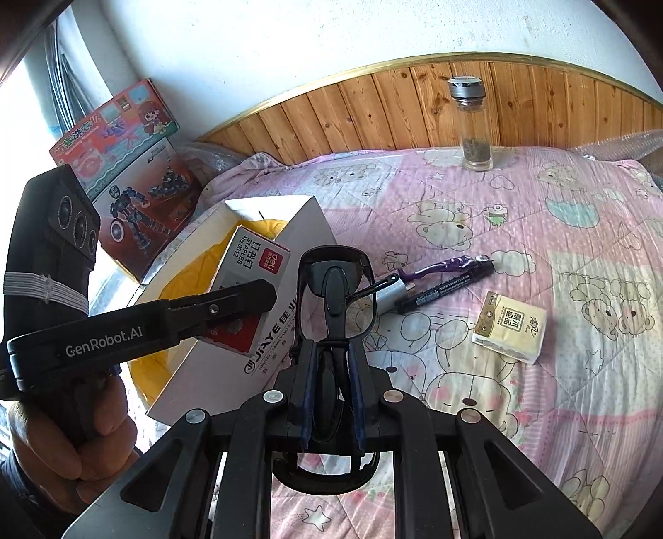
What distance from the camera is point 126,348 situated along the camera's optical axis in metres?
0.067

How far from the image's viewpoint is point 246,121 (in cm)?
65.7

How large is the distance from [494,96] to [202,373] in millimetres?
699

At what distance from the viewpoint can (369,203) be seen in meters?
0.456

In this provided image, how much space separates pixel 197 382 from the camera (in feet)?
0.684

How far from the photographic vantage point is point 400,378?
24.0 cm

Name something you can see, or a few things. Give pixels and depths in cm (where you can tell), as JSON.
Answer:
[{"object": "yellow tissue pack", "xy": [510, 328], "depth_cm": 19.7}, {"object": "black marker", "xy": [444, 288], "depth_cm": 27.5}, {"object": "small silver-grey charger", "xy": [388, 292]}]

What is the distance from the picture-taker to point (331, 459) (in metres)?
0.207

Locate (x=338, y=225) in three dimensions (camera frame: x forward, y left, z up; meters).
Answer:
(0.444, -0.013, 0.098)

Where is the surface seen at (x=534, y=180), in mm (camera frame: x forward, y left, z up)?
(335, -379, 188)

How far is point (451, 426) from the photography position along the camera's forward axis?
0.066m

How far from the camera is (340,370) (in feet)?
0.362

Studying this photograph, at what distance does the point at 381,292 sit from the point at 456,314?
0.090 metres

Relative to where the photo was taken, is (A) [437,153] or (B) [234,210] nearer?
(B) [234,210]

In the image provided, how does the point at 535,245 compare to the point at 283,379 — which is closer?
the point at 283,379

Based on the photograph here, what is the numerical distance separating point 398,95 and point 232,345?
606 mm

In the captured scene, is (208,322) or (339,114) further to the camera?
(339,114)
